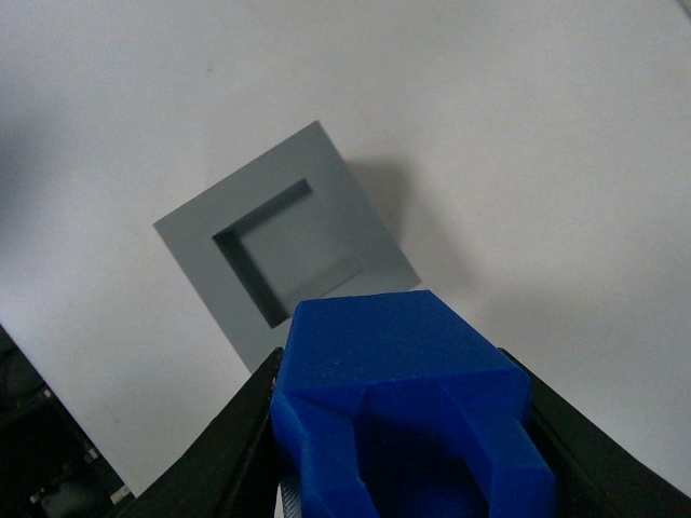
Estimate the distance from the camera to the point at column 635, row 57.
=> Approximately 0.292 metres.
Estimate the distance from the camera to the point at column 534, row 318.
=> Approximately 0.285 metres.
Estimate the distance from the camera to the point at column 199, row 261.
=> Approximately 0.190 metres.
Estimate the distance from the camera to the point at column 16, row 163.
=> Approximately 0.272 metres.
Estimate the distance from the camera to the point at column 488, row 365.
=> Approximately 0.076 metres.
